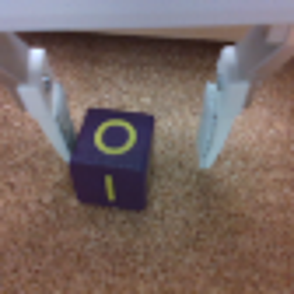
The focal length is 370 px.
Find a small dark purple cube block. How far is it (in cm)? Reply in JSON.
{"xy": [110, 162], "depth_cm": 16.2}
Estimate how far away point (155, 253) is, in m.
0.170
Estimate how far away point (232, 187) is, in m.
0.195
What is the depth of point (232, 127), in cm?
22.3
